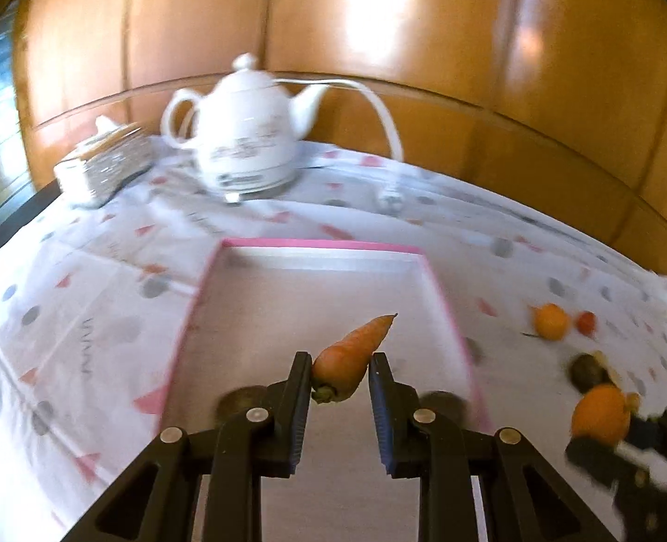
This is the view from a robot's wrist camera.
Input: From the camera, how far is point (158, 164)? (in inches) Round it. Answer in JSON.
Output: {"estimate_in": 18}
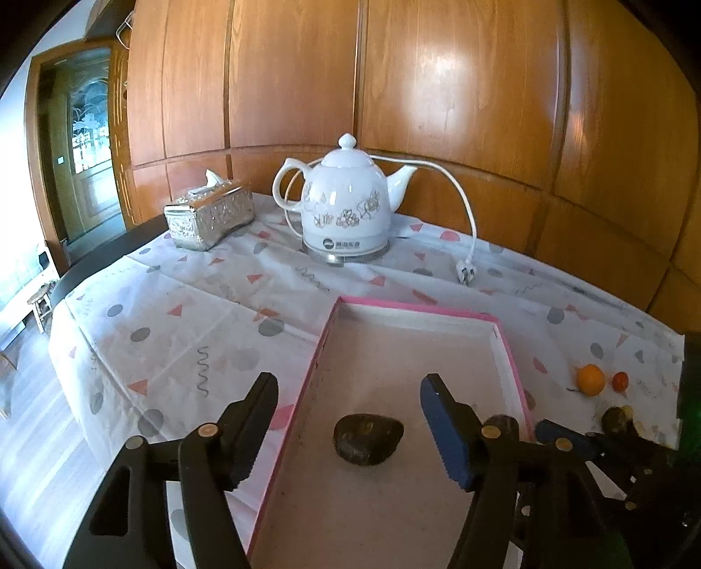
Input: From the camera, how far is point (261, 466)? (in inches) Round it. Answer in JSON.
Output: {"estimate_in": 7}
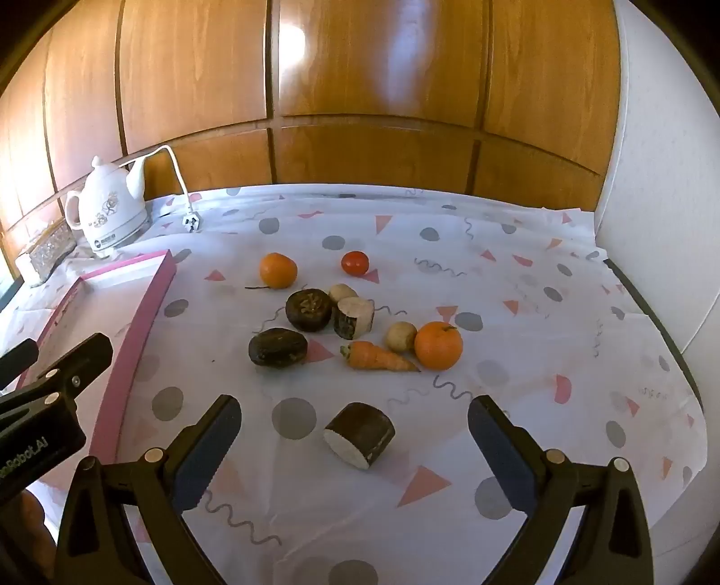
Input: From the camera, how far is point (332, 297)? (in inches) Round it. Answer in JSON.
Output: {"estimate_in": 10}
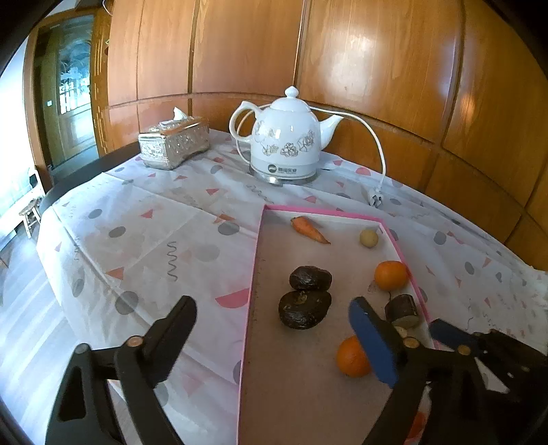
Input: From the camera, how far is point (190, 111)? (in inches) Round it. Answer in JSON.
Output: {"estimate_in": 24}
